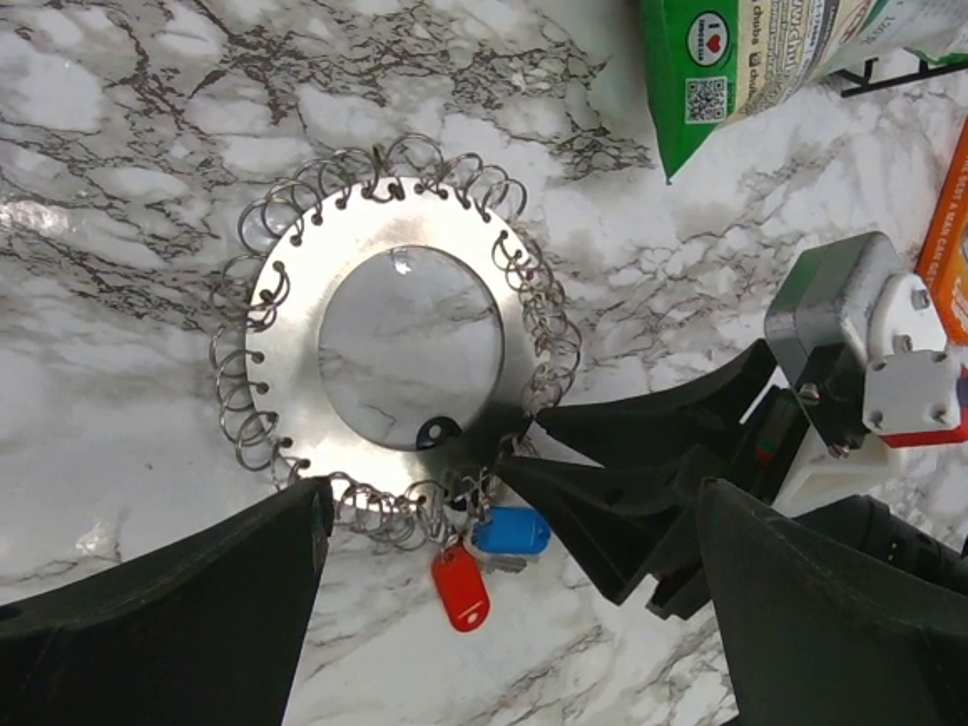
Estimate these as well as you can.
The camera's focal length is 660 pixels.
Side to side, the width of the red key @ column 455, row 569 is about 2.1cm.
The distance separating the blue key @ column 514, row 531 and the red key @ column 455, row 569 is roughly 3.4cm.
